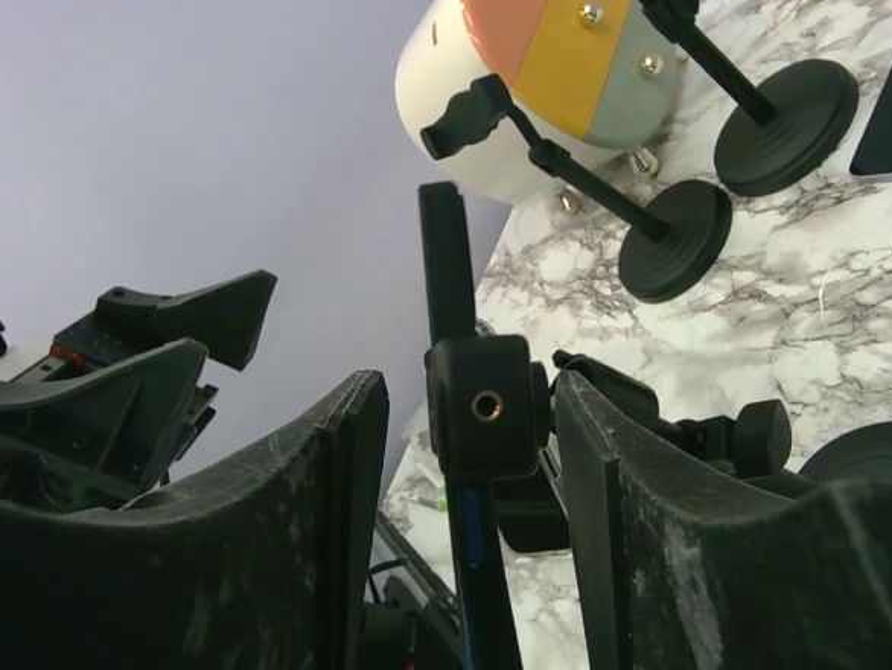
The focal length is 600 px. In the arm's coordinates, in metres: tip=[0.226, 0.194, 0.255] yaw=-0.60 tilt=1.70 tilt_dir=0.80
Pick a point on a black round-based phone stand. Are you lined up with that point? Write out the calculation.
Black round-based phone stand: pixel (658, 270)
Spot straight below the gripper: (500, 403)
Gap right in the image ~ -0.048 m, ignoring height (the point only appears right of the landing spot because of the viewpoint)
Gap up in the image ~ 0.298 m
Image right, in the arm's axes = (cos(yaw), sin(yaw)) = (cos(-0.60), sin(-0.60)) = (0.825, -0.565)
Image up, in the arm's axes = (-sin(yaw), cos(yaw)) = (0.565, 0.825)
Move = gap right * image right + gap up * image up = -0.048 * (0.825, -0.565) + 0.298 * (0.565, 0.825) = (0.129, 0.273) m
New position = tip + move = (0.226, 0.194) + (0.129, 0.273) = (0.355, 0.467) m
Distance to move = sqrt(0.129**2 + 0.273**2) = 0.302 m
Lined up (within 0.02 m)? 0.302 >= 0.02, so no
